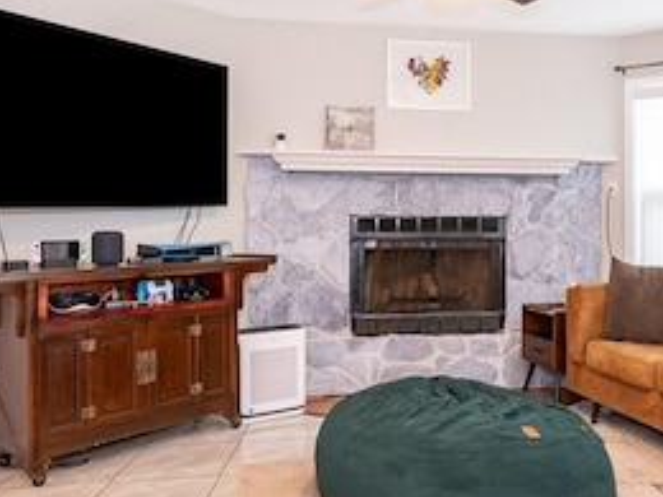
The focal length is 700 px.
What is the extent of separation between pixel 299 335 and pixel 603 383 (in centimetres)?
196

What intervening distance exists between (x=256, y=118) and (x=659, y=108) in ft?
9.45

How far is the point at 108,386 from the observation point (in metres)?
3.84

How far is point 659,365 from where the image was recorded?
3.30 metres

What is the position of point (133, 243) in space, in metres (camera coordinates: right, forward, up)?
(-1.14, 4.61, 0.04)

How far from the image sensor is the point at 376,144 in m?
4.96

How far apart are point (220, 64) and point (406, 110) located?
1266mm

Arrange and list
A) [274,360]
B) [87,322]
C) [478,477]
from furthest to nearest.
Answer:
[274,360] → [87,322] → [478,477]

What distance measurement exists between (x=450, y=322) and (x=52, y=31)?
118 inches

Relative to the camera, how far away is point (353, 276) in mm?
5059

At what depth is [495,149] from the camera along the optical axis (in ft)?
16.2

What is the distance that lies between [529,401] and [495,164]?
2.27m

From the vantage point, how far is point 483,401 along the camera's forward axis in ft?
9.53

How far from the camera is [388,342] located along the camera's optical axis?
199 inches

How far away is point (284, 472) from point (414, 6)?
115 inches

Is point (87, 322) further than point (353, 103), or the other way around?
point (353, 103)

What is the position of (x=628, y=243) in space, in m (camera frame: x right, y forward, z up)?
(2.23, 4.86, 0.04)

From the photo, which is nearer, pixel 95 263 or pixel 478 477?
pixel 478 477

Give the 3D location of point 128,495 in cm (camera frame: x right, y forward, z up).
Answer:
(-85, 340, -110)

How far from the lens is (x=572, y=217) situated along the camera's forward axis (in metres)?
5.01

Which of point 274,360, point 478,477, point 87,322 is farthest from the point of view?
point 274,360

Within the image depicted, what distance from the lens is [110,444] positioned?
4.14 m
